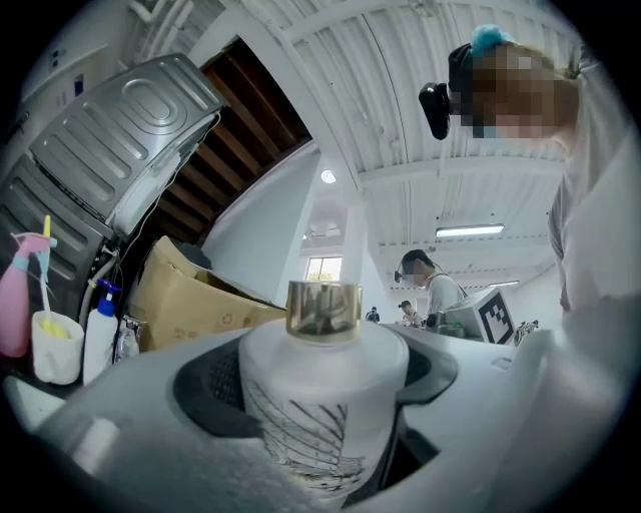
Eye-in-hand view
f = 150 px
The offset in depth of the surface at (400,191) relative to the surface at (253,213) is 0.5 metres.
The offset in depth of the surface at (363,156) relative to the surface at (338,117) is 0.4 metres.
The offset in depth of the surface at (401,212) relative to the surface at (361,247) is 0.6 metres.
Relative to the camera, the surface at (287,221) sits at a depth of 1.1 metres.
